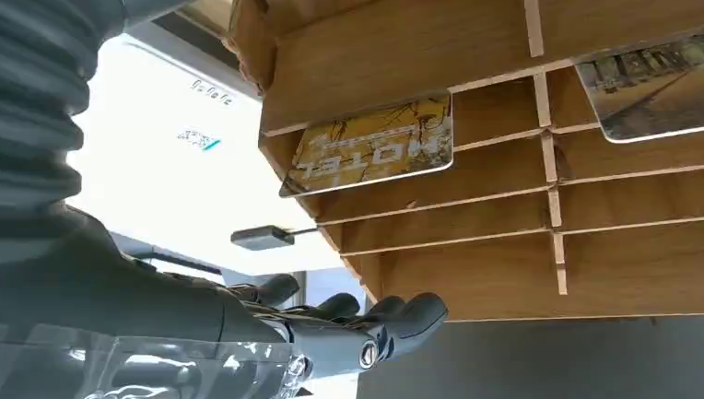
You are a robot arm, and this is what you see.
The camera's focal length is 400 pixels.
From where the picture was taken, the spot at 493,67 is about 13 centimeters away.
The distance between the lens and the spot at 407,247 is 20 centimeters.
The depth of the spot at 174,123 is 25 centimeters.
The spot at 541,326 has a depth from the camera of 28 centimeters.
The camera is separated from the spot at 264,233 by 50 centimeters.
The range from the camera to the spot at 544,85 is 13 centimeters.
